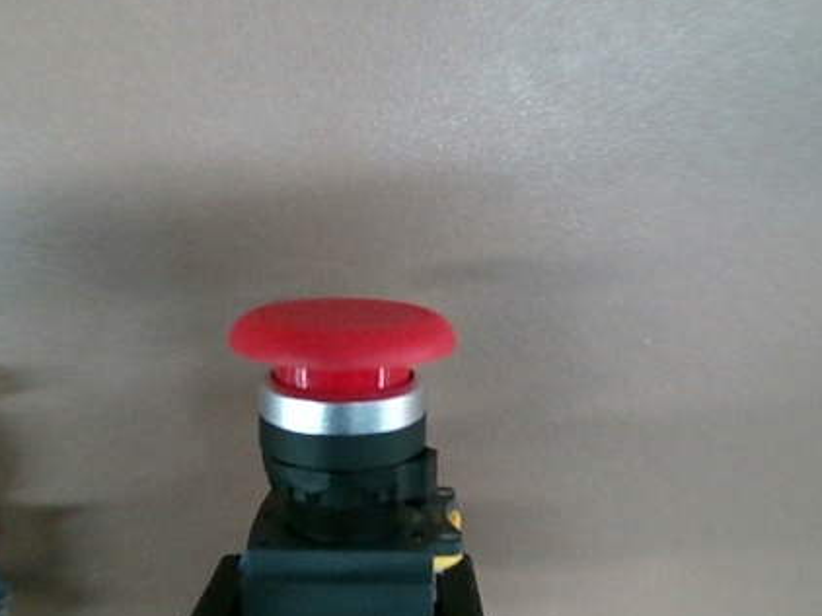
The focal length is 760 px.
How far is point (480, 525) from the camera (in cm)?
19.5
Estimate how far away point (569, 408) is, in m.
0.189
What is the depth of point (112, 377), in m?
0.187
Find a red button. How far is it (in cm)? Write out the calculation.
Location: (339, 346)
Endpoints: (234, 349), (452, 349)
Size in pixels = 452 − 234 = 218 px
Actual size ≈ 4.0 cm
Depth = focal length × actual size / size in pixels = 760 × 4.0 / 218 = 13.9 cm
